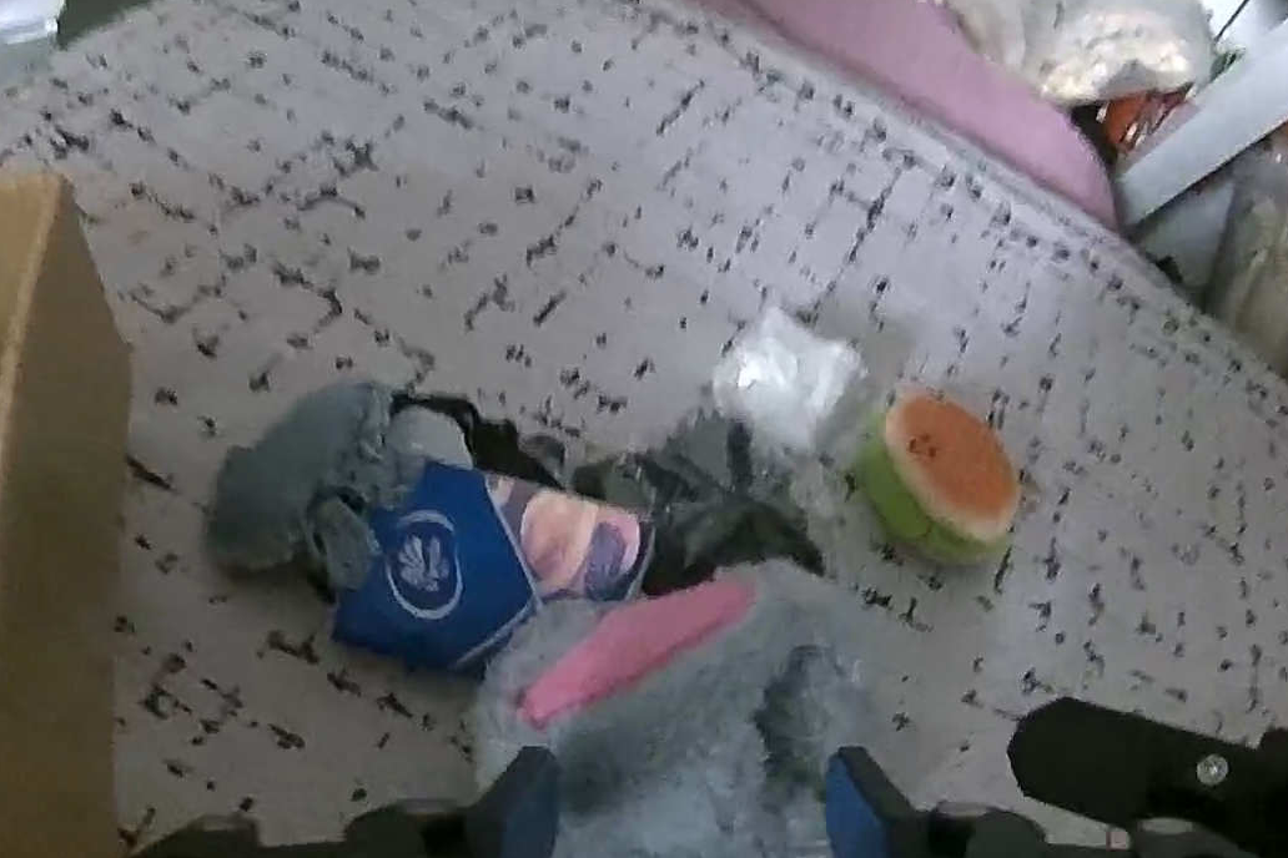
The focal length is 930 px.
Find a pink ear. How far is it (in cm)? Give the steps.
Location: (632, 650)
Edge pixels: (521, 708), (737, 578)
Span in pixels = √((737 − 521)² + (708 − 578)²) = 252 px
Actual span ≈ 5.0 cm
Depth = focal length × actual span / span in pixels = 930 × 5.0 / 252 = 18.5 cm
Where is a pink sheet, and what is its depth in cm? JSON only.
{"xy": [895, 53], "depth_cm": 51.3}
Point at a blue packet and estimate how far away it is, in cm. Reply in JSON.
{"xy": [433, 576], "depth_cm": 21.7}
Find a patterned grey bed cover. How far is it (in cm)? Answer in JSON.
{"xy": [483, 127], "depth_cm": 34.6}
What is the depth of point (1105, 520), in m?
0.34
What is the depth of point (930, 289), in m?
0.39
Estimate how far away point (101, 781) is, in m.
0.17
